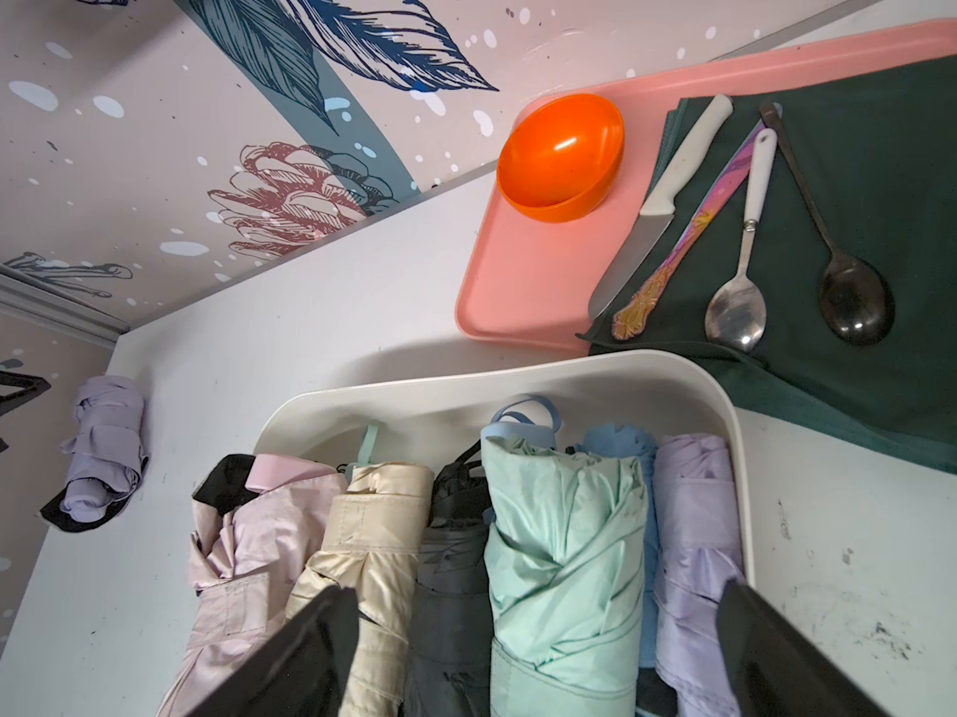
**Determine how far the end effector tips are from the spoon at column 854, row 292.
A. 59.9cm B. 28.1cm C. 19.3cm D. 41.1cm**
B. 28.1cm

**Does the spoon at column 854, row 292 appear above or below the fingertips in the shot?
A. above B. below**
A. above

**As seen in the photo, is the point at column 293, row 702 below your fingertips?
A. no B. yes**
B. yes

